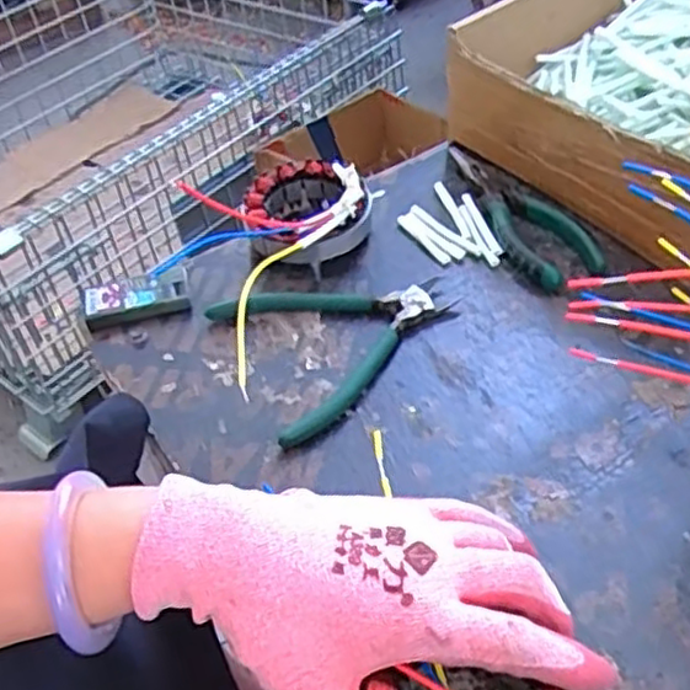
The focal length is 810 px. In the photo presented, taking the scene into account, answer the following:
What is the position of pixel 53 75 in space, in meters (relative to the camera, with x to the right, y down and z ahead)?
(-0.600, -0.554, 1.659)

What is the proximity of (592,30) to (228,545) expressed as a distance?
1.707 feet

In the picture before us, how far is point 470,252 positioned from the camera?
53.9cm

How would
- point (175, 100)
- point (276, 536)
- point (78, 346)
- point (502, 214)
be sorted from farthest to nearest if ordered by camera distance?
point (175, 100)
point (78, 346)
point (502, 214)
point (276, 536)

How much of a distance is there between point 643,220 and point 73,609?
0.393 m

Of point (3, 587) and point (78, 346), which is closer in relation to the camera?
point (3, 587)

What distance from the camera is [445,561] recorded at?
31.1cm

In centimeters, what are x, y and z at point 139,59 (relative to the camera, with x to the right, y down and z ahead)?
(-45.9, -63.7, 180.1)

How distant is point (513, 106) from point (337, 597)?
0.389m

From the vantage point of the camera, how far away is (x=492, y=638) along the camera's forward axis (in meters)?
0.295

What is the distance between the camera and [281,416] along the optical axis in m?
0.457

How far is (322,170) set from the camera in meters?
0.570

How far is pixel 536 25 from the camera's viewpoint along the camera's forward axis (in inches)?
24.22

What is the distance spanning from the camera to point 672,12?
2.042 feet

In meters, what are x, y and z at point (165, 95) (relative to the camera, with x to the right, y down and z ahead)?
(-0.380, -0.528, 1.706)

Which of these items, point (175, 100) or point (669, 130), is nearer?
point (669, 130)

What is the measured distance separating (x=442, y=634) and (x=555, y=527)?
130 mm

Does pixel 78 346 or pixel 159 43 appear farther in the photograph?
pixel 159 43

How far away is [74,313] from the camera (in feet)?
3.492

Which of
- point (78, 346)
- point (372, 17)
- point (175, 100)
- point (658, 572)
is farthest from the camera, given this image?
point (175, 100)

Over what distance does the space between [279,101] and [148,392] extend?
85.3cm

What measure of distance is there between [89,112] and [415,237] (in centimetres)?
137.2

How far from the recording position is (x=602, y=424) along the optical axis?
44.3 centimetres
